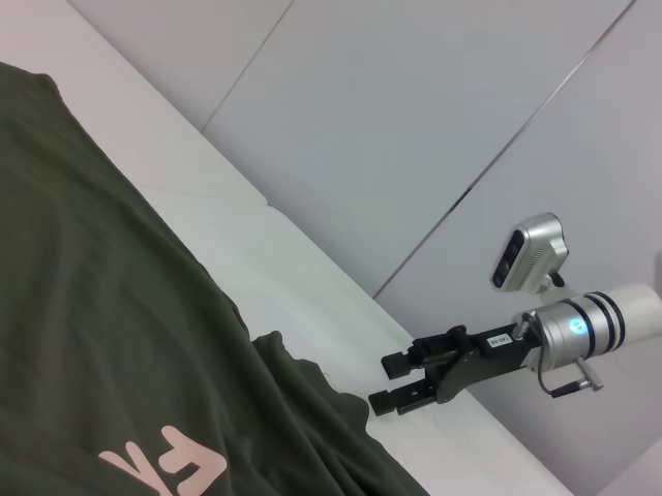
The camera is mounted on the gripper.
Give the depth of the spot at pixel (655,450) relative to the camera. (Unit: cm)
78.4 cm
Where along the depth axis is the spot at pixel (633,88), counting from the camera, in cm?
77.4 cm
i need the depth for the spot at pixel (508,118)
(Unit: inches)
32.6 in
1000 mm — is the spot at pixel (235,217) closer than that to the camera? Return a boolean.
True
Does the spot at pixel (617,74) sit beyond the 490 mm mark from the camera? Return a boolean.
True
